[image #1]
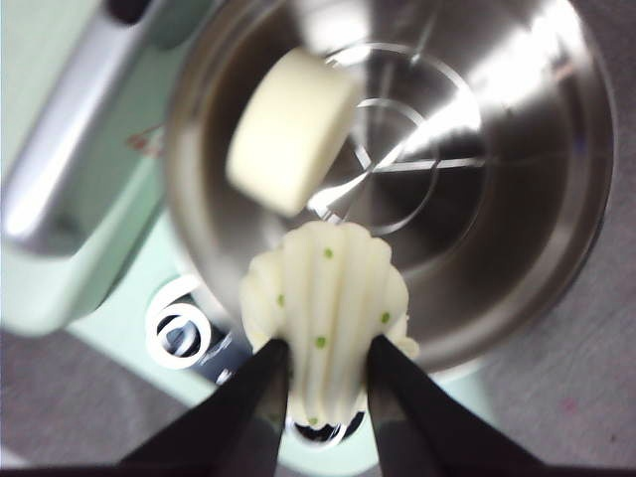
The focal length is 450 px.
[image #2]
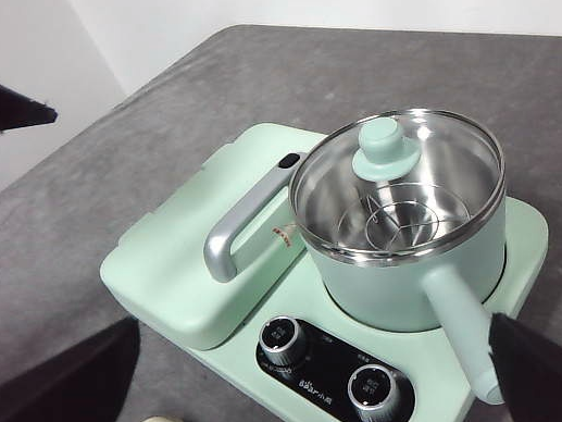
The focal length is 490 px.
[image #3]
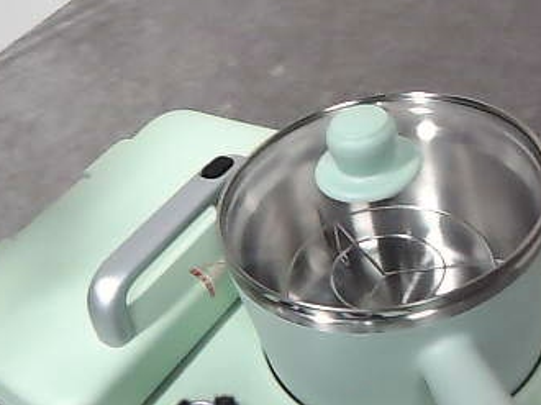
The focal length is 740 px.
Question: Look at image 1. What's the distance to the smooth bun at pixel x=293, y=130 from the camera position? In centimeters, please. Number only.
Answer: 16.5

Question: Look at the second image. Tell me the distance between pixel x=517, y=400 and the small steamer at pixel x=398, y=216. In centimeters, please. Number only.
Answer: 27.9

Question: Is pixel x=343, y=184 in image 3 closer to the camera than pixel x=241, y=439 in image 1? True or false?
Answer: false

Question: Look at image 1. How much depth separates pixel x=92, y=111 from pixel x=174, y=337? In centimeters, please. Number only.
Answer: 6.1

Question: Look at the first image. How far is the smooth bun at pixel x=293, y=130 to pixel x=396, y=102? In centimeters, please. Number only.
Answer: 5.8

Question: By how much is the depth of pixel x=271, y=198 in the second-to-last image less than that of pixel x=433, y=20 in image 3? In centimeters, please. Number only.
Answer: 32.9

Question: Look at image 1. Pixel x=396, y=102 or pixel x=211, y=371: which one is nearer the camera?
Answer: pixel x=396, y=102

